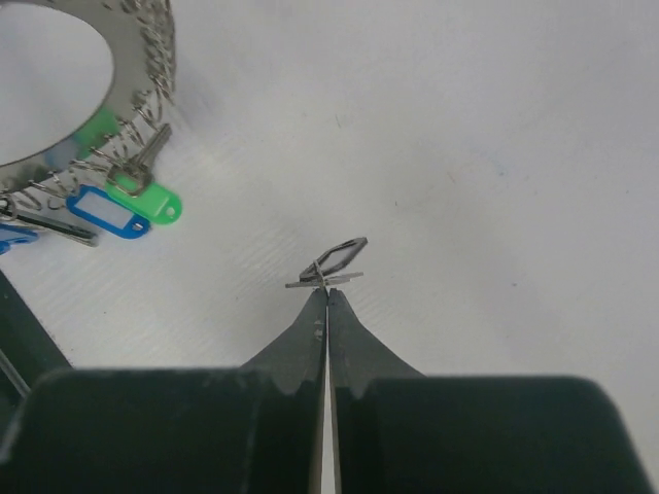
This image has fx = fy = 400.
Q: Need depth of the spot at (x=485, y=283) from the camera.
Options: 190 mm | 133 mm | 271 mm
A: 271 mm
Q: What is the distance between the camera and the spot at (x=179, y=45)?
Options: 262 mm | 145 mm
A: 262 mm
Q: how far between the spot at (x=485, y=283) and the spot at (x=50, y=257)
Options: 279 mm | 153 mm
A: 279 mm
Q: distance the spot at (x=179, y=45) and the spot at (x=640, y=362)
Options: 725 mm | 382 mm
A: 382 mm
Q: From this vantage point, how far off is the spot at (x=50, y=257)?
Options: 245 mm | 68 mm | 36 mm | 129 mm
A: 245 mm
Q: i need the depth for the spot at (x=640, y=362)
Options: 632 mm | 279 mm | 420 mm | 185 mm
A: 279 mm
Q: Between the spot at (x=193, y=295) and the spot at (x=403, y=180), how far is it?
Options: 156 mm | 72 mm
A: 156 mm
